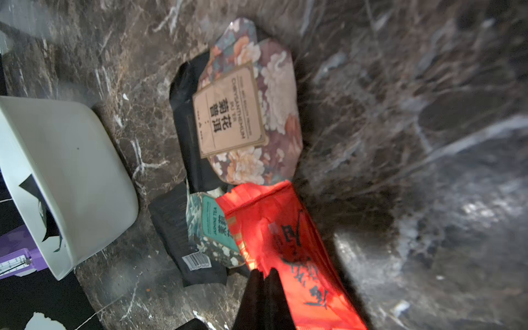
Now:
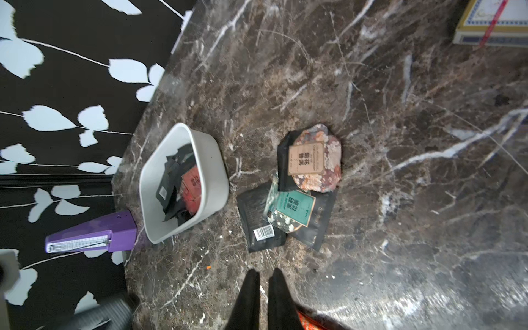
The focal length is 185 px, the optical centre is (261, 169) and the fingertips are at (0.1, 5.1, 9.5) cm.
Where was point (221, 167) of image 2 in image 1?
[111, 159]
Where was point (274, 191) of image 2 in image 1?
[194, 203]
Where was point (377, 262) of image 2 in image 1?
out of view
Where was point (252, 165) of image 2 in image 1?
[155, 153]
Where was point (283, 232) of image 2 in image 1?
[224, 266]
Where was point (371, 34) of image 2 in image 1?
out of view
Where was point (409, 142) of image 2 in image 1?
[498, 73]
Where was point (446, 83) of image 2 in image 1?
out of view
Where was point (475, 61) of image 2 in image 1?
out of view
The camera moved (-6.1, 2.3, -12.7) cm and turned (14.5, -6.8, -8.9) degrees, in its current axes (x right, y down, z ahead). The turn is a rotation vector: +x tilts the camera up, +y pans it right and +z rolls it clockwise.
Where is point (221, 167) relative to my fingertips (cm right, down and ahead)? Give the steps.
Match in image 1: (111, 159)
Lens distortion: small
Corrected for the turn = (111, 159) rotated by (-14.5, 6.8, 8.9) degrees = (143, 185)
Parallax in x = 143 - 221 = -78 px
Pixels from centre = 143 - 261 = -118 px
Depth = (focal length · move right - pixels from centre · move ahead) / parallax = (185 · (-6.1) - (-118) · (-12.7)) / (-78) = (-1128.5 - 1498.6) / (-78) = -2627.1 / (-78) = 33.7 cm
Right of the camera = (x - centre x) · depth / focal length = (221 - 261) · 33.7 / 185 = -7.3 cm
Down from the camera = (y - centre y) · depth / focal length = (167 - 169) · 33.7 / 185 = -0.4 cm
From the fingertips = (right, down, depth) - fingertips = (-7.3, -0.4, 33.7) - (0.1, 5.1, 9.5) = (-7.4, -5.5, 24.2) cm
Between the fingers? no
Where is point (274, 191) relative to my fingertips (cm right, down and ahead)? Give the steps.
Match in image 1: (194, 203)
Lens distortion: small
Corrected for the turn = (194, 203) rotated by (-14.5, 6.8, 8.9) degrees = (206, 242)
Parallax in x = 206 - 274 = -68 px
Pixels from centre = 206 - 261 = -55 px
Depth = (focal length · move right - pixels from centre · move ahead) / parallax = (185 · (-6.1) - (-55) · (-12.7)) / (-68) = (-1128.5 - 698.5) / (-68) = -1827 / (-68) = 26.9 cm
Right of the camera ≈ 2.0 cm
Down from the camera ≈ 3.0 cm
From the fingertips = (right, down, depth) - fingertips = (2.0, 3.0, 26.9) - (0.1, 5.1, 9.5) = (1.9, -2.1, 17.4) cm
Between the fingers? no
